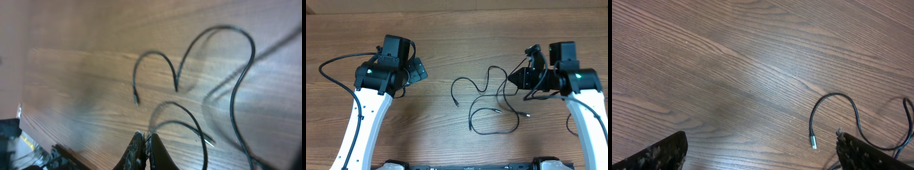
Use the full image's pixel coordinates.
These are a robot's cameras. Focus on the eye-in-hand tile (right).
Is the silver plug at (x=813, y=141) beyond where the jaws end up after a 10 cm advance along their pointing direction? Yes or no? Yes
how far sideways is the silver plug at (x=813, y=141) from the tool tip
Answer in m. right 0.110
